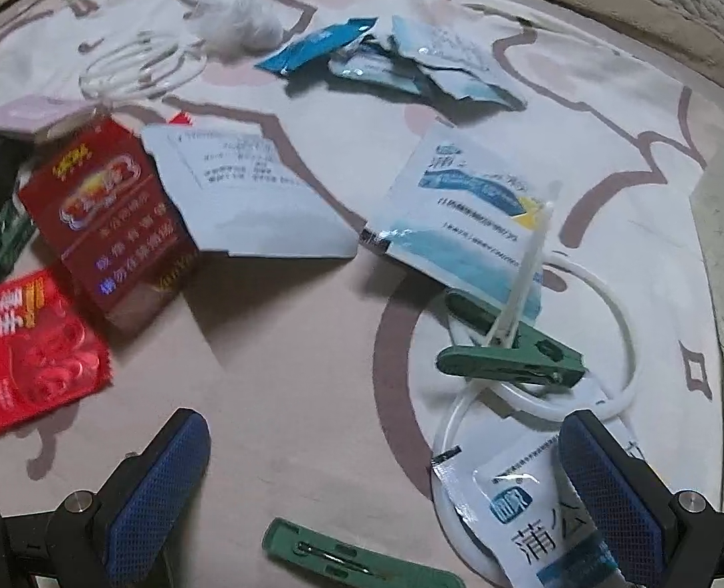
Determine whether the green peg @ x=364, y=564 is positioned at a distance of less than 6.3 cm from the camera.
no
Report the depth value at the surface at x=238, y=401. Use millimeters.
119 mm
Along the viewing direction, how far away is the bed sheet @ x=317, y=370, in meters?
0.13 m
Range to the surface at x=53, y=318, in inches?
5 in
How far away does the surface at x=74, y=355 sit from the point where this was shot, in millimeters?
116 mm
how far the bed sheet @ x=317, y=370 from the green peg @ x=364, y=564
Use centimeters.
6 cm
